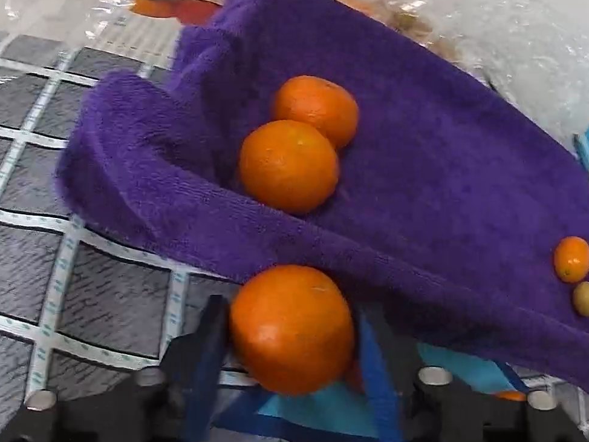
Of the two upright gridlines in a rule-of-thirds overlay, which one, right or left, is closer to the purple towel at (449, 209)?
Answer: Right
If I flick the purple towel at (449, 209) sideways toward whichever left-or-right border of the image is farthest, does it go right or left?
Answer: Left
